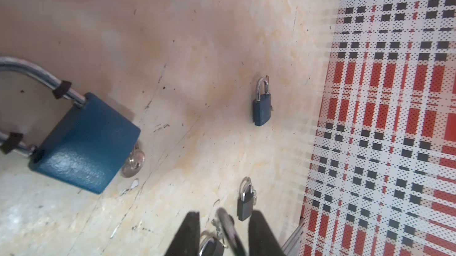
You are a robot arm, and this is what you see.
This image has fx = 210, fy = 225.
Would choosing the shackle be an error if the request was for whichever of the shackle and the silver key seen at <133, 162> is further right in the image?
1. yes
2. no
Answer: 2. no
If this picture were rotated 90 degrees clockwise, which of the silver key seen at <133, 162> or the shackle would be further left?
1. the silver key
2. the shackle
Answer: 2. the shackle
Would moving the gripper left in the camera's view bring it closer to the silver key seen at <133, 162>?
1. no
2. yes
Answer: 2. yes
